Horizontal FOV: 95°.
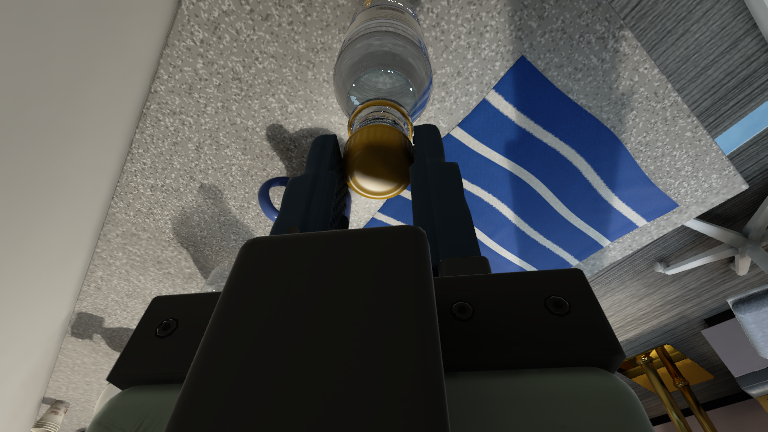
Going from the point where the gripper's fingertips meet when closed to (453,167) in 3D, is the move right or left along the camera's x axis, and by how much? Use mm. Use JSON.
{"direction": "right", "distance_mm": 26}

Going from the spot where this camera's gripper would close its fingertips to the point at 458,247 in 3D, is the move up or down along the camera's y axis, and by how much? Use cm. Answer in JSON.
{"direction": "down", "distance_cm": 3.4}

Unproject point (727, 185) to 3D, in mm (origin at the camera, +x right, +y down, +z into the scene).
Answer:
(420, -37, 431)

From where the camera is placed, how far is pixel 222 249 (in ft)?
1.704

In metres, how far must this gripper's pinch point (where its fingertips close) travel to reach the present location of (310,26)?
0.235

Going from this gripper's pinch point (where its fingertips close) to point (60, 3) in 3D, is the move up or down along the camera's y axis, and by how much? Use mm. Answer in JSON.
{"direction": "up", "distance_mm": 86}

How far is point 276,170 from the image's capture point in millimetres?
428

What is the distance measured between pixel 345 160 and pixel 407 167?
0.084 ft

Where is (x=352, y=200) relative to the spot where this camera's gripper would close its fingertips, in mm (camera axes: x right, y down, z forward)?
(-38, 6, 300)

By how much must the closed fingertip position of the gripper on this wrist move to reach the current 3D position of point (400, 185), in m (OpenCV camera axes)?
(0.009, 0.013, -0.004)

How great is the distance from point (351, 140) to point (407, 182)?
1.16 inches

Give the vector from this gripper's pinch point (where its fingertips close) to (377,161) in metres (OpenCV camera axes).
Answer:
(0.000, 0.004, -0.012)

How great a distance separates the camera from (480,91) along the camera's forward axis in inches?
14.24

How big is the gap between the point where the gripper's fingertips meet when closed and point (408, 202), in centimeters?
30.2

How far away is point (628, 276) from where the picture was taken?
6.290ft

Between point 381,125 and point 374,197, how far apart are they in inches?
1.22

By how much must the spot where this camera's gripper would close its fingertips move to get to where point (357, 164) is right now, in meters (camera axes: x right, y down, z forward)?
(-0.009, 0.005, -0.011)

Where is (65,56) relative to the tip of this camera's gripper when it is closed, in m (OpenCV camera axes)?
(-0.190, -0.071, 0.058)

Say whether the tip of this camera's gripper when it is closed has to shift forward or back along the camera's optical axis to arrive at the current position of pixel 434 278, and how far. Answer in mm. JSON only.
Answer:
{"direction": "back", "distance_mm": 81}

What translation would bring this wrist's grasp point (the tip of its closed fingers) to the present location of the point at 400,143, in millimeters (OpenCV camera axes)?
(9, -3, -15)
